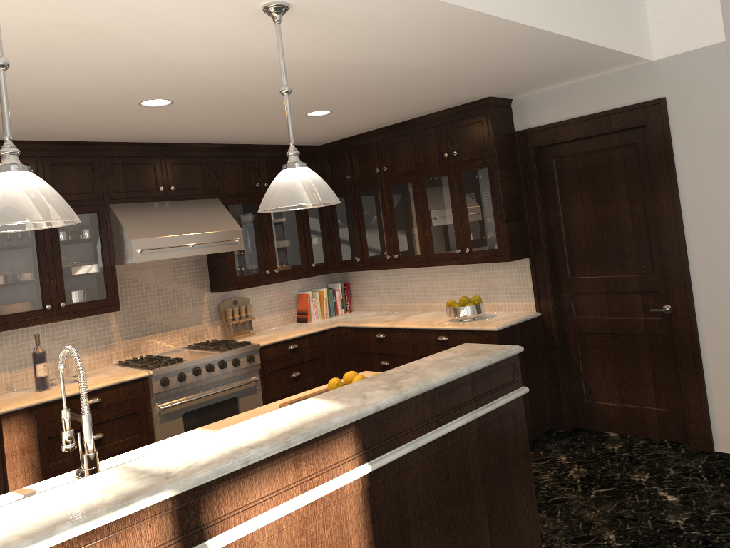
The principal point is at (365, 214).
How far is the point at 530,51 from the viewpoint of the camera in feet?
11.7

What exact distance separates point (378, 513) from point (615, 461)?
2.61 metres

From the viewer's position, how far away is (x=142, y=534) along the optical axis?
159 centimetres

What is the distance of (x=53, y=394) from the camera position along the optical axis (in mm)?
4003

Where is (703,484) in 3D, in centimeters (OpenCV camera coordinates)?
(196, 156, 364)

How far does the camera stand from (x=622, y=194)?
450 cm

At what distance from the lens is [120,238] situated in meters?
4.56

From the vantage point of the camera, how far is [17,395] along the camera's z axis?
411 centimetres

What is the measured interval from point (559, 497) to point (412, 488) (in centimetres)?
185

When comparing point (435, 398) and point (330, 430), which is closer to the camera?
point (330, 430)

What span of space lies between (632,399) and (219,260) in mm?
3403

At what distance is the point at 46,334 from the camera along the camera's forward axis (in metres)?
4.54

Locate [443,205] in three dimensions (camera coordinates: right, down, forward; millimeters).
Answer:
(639, -70, 5155)

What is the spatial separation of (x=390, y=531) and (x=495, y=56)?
8.29 ft

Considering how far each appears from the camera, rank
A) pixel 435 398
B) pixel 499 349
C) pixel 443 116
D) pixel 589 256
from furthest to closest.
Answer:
pixel 443 116, pixel 589 256, pixel 499 349, pixel 435 398

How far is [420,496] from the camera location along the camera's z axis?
2.31 m

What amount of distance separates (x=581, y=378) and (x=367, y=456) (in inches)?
124

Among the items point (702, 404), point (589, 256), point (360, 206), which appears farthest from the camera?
point (360, 206)

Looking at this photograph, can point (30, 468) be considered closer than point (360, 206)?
Yes

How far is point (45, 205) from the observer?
164 centimetres

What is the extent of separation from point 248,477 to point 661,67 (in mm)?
3723

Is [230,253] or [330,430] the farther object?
[230,253]

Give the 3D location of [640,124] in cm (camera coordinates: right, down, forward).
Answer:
(188, -61, 429)
